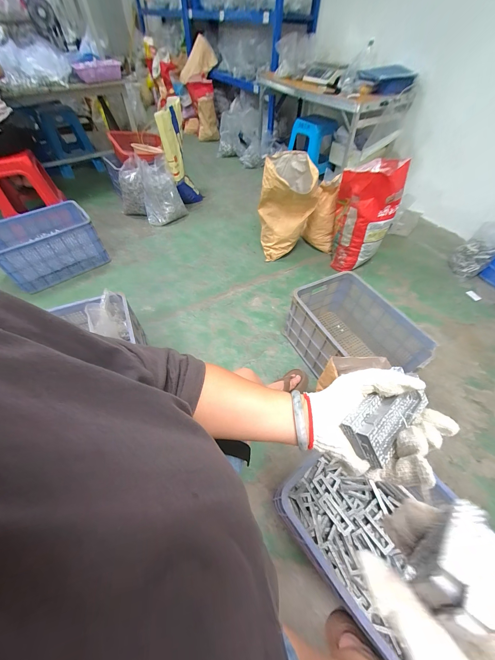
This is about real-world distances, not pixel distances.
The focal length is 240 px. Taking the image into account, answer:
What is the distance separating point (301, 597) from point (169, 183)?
2312 mm

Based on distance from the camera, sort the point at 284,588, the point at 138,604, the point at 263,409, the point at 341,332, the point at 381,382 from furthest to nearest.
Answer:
the point at 341,332 → the point at 284,588 → the point at 263,409 → the point at 381,382 → the point at 138,604

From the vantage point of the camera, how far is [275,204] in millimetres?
1406

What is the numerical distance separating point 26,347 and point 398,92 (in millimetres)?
2495

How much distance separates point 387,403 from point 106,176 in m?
2.837

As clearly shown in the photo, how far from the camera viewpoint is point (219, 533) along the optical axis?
0.161 m

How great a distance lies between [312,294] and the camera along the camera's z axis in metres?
1.126

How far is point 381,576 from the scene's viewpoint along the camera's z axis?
0.160 meters

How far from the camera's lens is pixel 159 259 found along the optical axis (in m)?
1.680

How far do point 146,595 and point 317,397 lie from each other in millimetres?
220

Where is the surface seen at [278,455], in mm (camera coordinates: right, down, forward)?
(118, 488, 943)

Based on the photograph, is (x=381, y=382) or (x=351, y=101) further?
(x=351, y=101)

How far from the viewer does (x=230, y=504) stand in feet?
0.592

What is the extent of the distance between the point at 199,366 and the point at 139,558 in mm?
189

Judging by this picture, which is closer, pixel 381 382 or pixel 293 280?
pixel 381 382

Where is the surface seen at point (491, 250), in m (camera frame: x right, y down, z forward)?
(1.406, -0.456, 1.401)

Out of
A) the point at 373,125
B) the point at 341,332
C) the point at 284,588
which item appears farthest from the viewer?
the point at 373,125

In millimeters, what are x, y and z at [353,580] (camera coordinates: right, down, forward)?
(297, 700, 678)

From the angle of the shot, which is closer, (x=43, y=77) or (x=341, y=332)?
(x=341, y=332)

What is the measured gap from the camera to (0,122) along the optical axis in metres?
1.378

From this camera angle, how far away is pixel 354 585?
67.6 centimetres

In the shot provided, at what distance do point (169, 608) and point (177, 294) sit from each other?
1459mm

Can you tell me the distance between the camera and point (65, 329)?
0.169m
